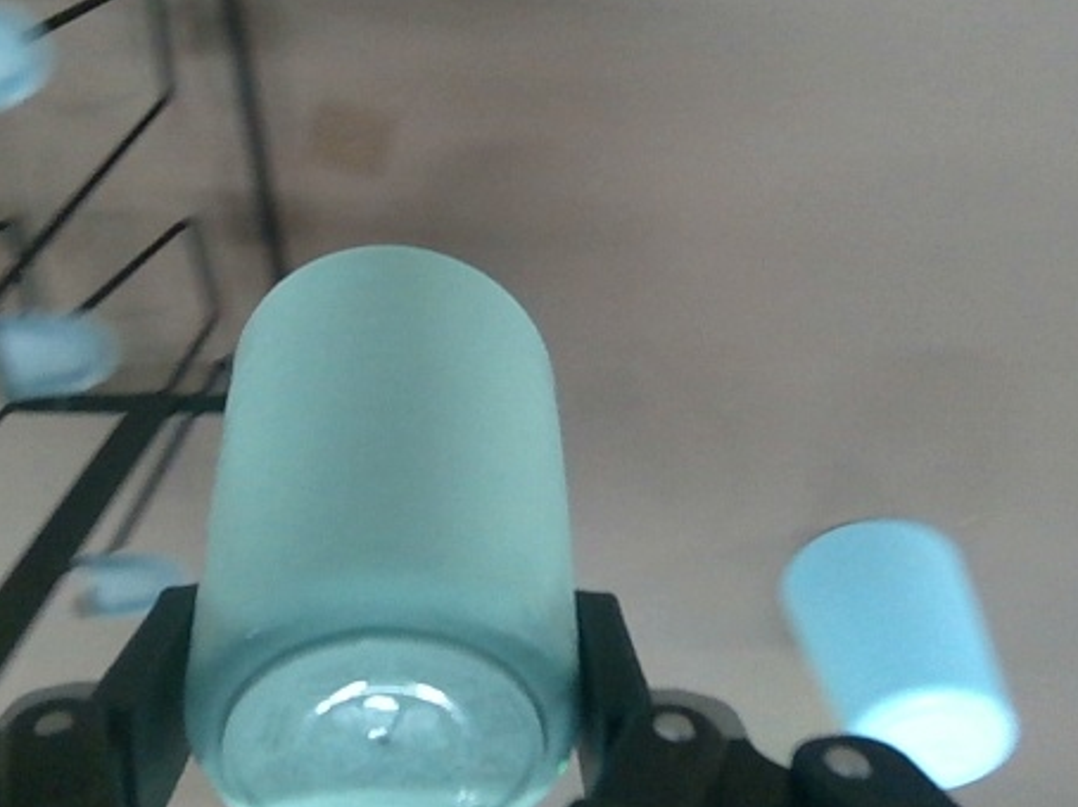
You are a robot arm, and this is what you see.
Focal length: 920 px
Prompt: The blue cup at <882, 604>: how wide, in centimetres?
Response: 6.8

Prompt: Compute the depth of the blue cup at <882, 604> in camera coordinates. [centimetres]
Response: 36.1

